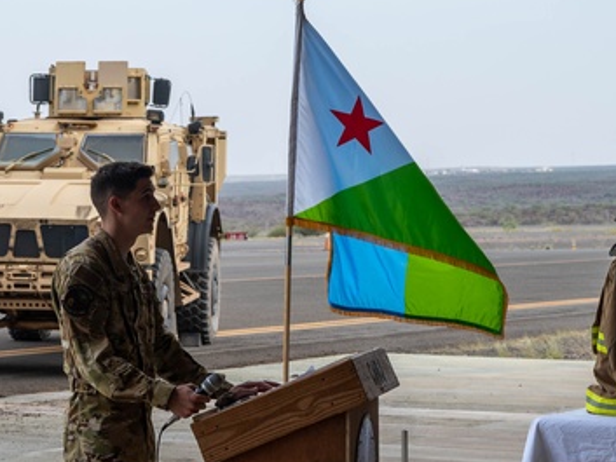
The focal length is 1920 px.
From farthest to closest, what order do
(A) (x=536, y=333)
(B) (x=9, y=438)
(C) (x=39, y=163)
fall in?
(A) (x=536, y=333) > (C) (x=39, y=163) > (B) (x=9, y=438)

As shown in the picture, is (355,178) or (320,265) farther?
(320,265)

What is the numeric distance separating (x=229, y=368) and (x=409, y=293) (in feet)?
38.2

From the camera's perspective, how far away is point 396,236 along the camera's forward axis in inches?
293

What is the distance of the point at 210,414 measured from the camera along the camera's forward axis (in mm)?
5700

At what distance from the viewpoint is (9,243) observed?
723 inches

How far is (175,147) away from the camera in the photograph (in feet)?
68.8

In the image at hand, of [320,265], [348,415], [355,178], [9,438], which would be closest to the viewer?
[348,415]

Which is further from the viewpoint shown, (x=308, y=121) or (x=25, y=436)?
(x=25, y=436)

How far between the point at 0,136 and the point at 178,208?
6.78ft

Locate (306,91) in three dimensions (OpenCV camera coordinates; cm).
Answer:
(-1, -55, 763)

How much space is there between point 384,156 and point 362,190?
6.4 inches

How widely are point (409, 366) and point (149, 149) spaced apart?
11.6ft

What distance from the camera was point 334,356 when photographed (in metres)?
20.2

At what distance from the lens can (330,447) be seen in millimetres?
5594

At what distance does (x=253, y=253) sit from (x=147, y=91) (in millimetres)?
32796

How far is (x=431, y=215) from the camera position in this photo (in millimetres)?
7448

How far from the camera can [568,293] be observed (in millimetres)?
35042

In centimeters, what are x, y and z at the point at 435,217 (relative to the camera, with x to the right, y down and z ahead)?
(49, -5, 746)

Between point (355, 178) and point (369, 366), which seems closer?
point (369, 366)

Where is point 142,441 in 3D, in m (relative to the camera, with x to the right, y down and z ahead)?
(-0.51, 0.65, 5.85)

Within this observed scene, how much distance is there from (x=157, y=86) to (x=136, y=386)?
1632 cm

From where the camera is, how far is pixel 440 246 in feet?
24.5
